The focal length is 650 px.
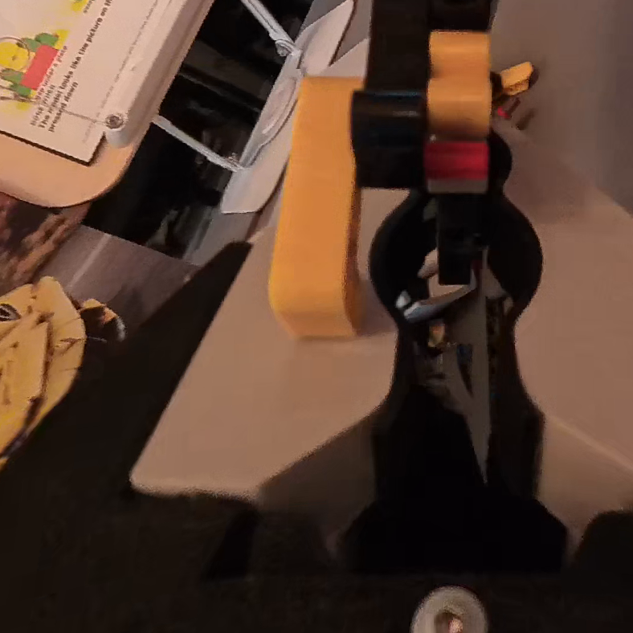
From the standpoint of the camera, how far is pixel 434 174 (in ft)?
0.262

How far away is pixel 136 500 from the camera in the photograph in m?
0.073

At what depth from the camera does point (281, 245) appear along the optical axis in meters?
0.075

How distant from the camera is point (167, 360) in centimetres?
8.5
